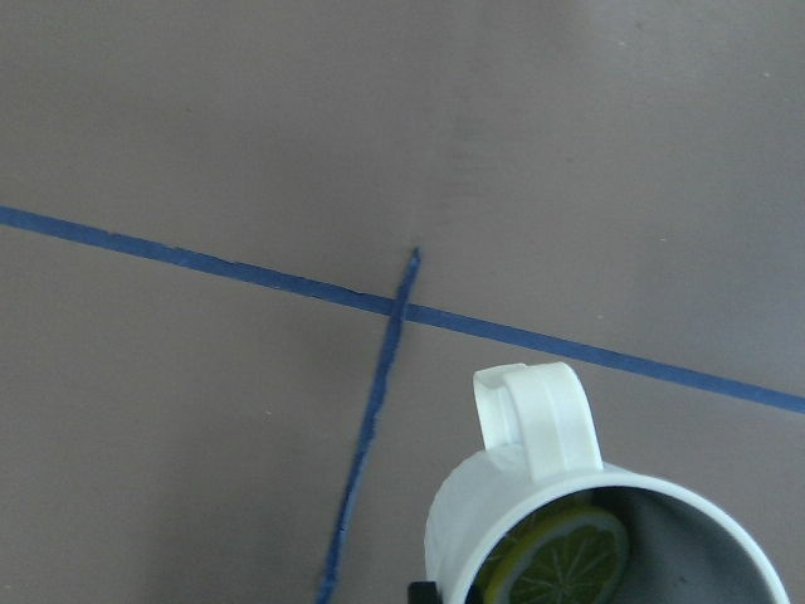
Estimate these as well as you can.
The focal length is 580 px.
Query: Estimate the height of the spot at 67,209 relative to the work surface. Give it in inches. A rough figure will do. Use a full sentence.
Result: Relative to the work surface, the height of the spot at 67,209 is 0in.
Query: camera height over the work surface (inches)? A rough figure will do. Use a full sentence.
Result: The camera is 13in above the work surface.
